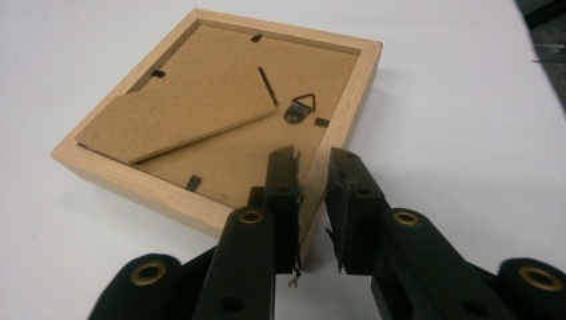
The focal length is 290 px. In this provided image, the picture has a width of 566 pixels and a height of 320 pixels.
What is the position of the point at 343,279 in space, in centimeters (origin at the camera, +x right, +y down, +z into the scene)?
(2.5, 5.0, 12.0)

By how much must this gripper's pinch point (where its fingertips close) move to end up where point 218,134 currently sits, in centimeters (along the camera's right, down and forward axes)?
(-3.5, -1.7, 0.6)

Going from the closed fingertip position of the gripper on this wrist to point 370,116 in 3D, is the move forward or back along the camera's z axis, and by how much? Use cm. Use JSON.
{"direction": "forward", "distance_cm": 5.3}

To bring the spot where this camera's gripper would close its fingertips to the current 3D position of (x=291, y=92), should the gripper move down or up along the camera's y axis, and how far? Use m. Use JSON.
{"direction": "up", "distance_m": 0.037}

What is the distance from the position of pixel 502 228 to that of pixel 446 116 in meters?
0.06

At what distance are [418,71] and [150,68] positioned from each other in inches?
6.18

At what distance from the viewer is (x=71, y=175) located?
0.16 meters

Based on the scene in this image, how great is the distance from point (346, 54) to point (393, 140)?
0.05 meters

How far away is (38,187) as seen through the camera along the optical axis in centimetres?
15.8

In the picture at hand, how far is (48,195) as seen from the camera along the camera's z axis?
155 mm

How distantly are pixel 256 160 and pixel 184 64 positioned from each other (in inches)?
3.29

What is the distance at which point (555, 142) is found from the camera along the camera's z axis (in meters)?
0.14

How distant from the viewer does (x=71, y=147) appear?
0.11 meters

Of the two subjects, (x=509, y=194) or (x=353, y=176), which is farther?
(x=509, y=194)

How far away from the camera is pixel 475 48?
187mm

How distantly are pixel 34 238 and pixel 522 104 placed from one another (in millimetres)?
265

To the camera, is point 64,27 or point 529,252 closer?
point 529,252

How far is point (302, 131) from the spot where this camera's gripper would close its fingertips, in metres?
0.02

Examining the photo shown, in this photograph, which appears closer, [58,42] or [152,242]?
[152,242]

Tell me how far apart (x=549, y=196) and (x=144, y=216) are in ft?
0.62

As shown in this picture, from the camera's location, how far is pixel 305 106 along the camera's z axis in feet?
0.40

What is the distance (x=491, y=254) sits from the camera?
0.396 feet

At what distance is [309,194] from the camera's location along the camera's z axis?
97 millimetres

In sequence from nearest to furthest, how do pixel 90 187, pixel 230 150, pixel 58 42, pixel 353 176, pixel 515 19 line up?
pixel 353 176
pixel 230 150
pixel 90 187
pixel 515 19
pixel 58 42

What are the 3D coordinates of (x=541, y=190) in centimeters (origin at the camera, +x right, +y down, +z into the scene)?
(11.9, 1.4, 13.3)

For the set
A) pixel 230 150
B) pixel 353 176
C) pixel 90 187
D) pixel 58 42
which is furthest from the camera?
pixel 58 42

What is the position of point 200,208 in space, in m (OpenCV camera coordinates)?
(-0.026, 0.015, 0.091)
